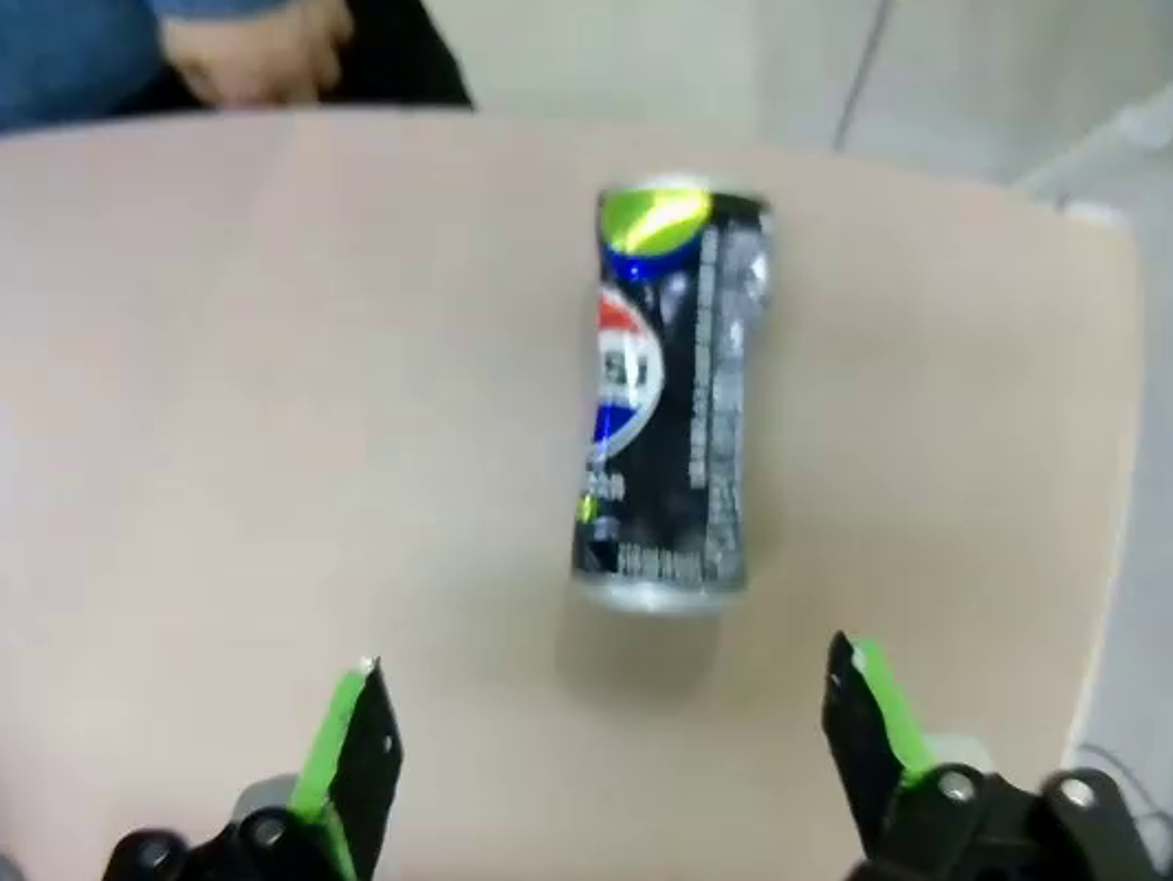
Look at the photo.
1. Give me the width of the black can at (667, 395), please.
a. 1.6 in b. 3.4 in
a
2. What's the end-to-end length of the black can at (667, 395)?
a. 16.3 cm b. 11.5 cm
b
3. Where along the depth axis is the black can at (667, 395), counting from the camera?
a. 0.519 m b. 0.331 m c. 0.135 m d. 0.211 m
d
